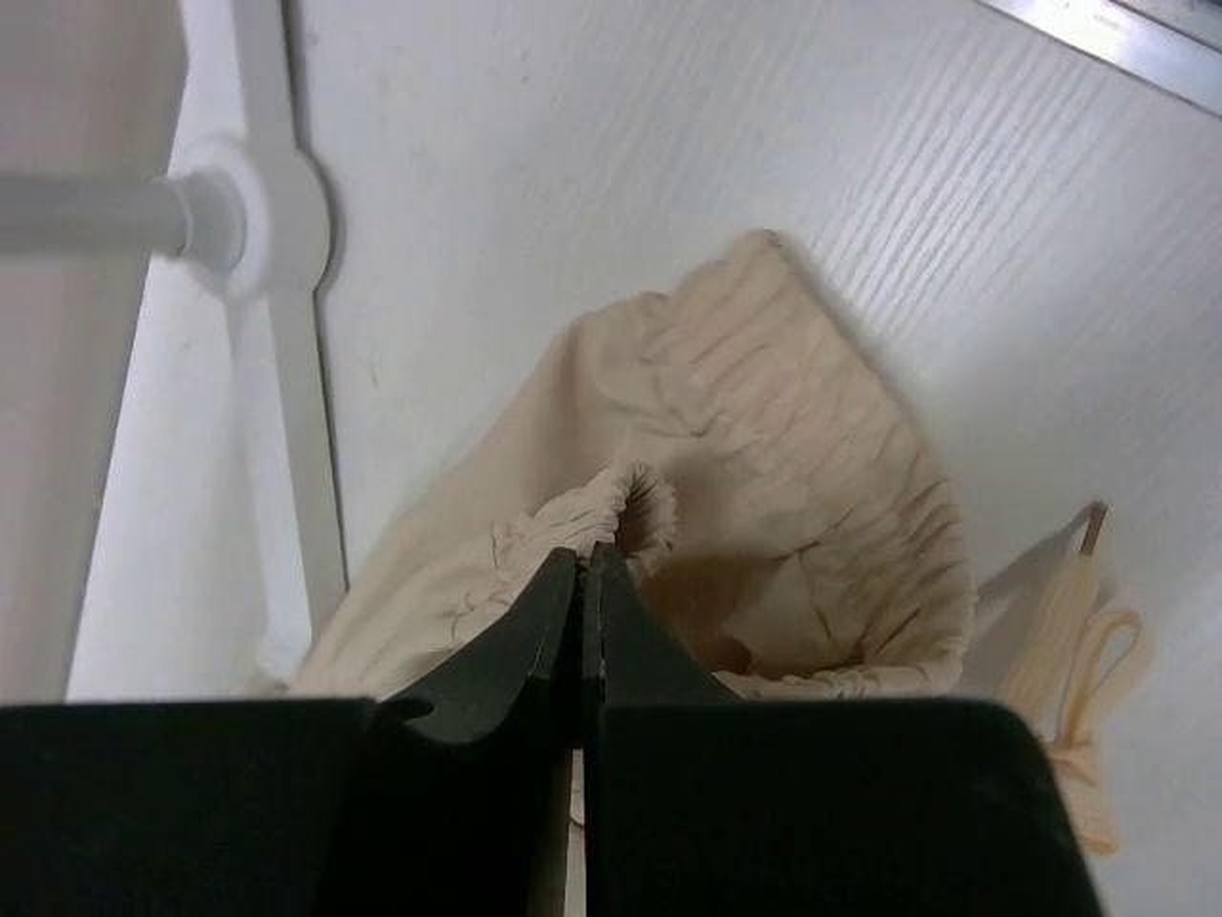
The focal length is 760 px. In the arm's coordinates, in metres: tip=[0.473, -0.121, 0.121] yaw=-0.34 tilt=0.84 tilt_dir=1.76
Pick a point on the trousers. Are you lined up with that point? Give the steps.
Trousers: at (764, 459)
Where the gripper would land if lowered straight down: (677, 516)
Gap right in the image: about 0.009 m
Gap up in the image: about 0.010 m
Image right, in the arm's axes = (cos(yaw), sin(yaw)) = (cos(-0.34), sin(-0.34)) = (0.943, -0.333)
Image up, in the arm's axes = (-sin(yaw), cos(yaw)) = (0.333, 0.943)
Move = gap right * image right + gap up * image up = 0.009 * (0.943, -0.333) + 0.010 * (0.333, 0.943) = (0.012, 0.006) m
Target = tip + move = (0.473, -0.121) + (0.012, 0.006) = (0.485, -0.115) m
Length of the move = sqrt(0.012^2 + 0.006^2) = 0.013 m
Lined up (within 0.02 m)? 0.013 < 0.02, so yes
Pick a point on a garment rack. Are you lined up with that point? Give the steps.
Garment rack: at (245, 220)
Where the gripper would land if lowered straight down: (677, 516)
Gap right in the image: about -0.168 m
Gap up in the image: about 0.086 m
Image right, in the arm's axes = (cos(yaw), sin(yaw)) = (cos(-0.34), sin(-0.34)) = (0.943, -0.333)
Image up, in the arm's axes = (-sin(yaw), cos(yaw)) = (0.333, 0.943)
Move = gap right * image right + gap up * image up = -0.168 * (0.943, -0.333) + 0.086 * (0.333, 0.943) = (-0.130, 0.137) m
Target = tip + move = (0.473, -0.121) + (-0.130, 0.137) = (0.343, 0.016) m
Length of the move = sqrt((-0.130)^2 + 0.137^2) = 0.189 m
Lined up (within 0.02 m)? 0.189 >= 0.02, so no
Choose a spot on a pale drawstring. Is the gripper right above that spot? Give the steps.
Pale drawstring: at (1089, 671)
Where the gripper would land if lowered straight down: (677, 516)
Gap right in the image: about 0.091 m
Gap up in the image: about -0.041 m
Image right, in the arm's axes = (cos(yaw), sin(yaw)) = (cos(-0.34), sin(-0.34)) = (0.943, -0.333)
Image up, in the arm's axes = (-sin(yaw), cos(yaw)) = (0.333, 0.943)
Move = gap right * image right + gap up * image up = 0.091 * (0.943, -0.333) + (-0.041) * (0.333, 0.943) = (0.072, -0.069) m
Target = tip + move = (0.473, -0.121) + (0.072, -0.069) = (0.545, -0.190) m
Length of the move = sqrt(0.072^2 + (-0.069)^2) = 0.100 m
Lined up (within 0.02 m)? 0.100 >= 0.02, so no
